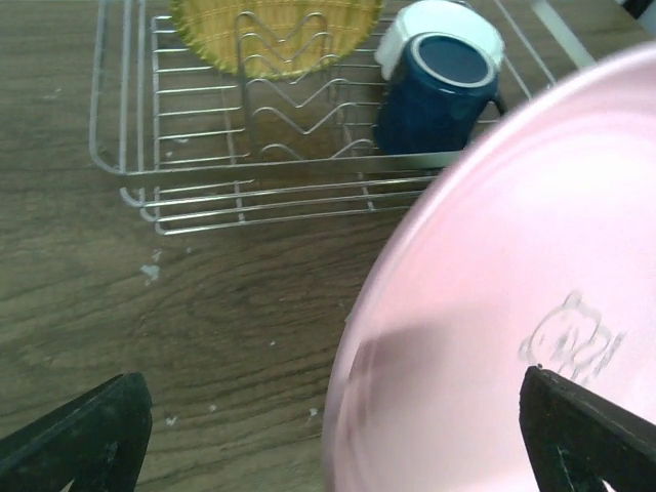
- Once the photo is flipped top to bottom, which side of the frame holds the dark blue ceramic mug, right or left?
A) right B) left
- A
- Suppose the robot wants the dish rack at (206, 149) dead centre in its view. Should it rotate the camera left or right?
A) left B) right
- A
